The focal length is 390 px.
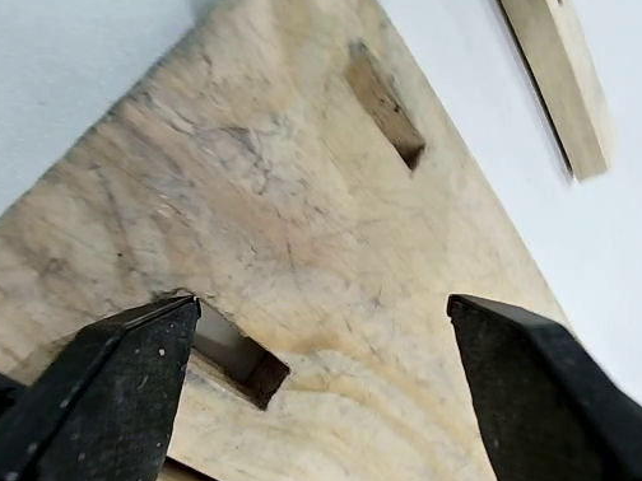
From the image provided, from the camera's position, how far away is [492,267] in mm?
154

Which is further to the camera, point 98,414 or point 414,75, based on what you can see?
point 414,75

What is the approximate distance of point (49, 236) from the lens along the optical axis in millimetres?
83

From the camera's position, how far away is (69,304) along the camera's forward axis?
0.273 ft

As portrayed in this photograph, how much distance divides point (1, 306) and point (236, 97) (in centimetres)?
7.0

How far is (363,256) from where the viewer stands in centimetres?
12.1

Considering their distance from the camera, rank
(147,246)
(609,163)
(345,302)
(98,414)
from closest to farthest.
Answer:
1. (98,414)
2. (147,246)
3. (345,302)
4. (609,163)

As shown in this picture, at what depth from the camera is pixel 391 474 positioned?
131mm

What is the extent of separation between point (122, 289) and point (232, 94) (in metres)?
0.054

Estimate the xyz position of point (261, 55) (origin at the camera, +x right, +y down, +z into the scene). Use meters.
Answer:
(-0.015, -0.047, 0.106)

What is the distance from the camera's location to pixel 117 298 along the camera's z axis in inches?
3.46

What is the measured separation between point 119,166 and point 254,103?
0.120ft

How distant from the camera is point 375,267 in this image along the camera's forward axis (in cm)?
12.4

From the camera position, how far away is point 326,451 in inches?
4.51

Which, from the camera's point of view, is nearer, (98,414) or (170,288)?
(98,414)

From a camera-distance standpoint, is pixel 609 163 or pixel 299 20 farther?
pixel 609 163

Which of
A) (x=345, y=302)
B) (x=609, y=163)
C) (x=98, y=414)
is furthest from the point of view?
(x=609, y=163)

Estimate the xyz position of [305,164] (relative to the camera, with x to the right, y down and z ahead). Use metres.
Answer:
(-0.004, -0.021, 0.111)

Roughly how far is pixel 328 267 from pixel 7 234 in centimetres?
7.5

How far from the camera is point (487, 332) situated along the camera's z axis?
80mm

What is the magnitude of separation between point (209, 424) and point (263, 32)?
0.337ft

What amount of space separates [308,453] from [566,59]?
0.766 ft

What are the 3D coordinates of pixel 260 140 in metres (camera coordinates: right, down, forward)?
(-0.016, -0.026, 0.105)
